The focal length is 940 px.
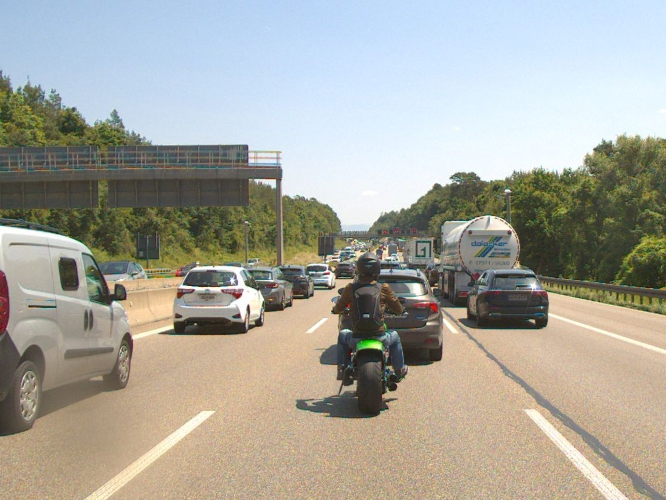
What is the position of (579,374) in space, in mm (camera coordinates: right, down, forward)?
(3614, 1741, 13465)

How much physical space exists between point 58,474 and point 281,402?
4.00 meters

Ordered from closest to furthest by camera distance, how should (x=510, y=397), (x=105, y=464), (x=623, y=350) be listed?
(x=105, y=464), (x=510, y=397), (x=623, y=350)

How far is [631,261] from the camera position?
65.4 m

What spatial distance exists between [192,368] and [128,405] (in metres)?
3.97

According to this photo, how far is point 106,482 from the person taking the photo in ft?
22.3

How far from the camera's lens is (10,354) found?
8.59m

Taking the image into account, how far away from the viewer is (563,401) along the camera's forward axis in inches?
422

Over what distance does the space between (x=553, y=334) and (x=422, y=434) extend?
13.6 meters

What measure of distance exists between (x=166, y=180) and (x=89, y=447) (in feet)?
192

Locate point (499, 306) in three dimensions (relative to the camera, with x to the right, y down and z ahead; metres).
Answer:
(4.24, 1.37, 23.61)

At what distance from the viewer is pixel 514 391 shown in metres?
11.6

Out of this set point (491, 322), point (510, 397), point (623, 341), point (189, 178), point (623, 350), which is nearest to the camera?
point (510, 397)

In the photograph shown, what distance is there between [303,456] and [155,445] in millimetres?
1440

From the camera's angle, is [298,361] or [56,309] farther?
[298,361]

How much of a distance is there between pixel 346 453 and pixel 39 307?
10.8ft

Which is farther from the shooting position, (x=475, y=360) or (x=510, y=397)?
(x=475, y=360)

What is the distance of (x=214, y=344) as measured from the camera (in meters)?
18.9

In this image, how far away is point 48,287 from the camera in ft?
31.1

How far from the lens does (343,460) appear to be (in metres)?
7.47

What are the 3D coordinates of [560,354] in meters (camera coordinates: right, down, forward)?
(4.08, 1.80, 16.49)

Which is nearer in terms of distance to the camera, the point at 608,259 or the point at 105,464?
the point at 105,464

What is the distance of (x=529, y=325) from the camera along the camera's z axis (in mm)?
24754
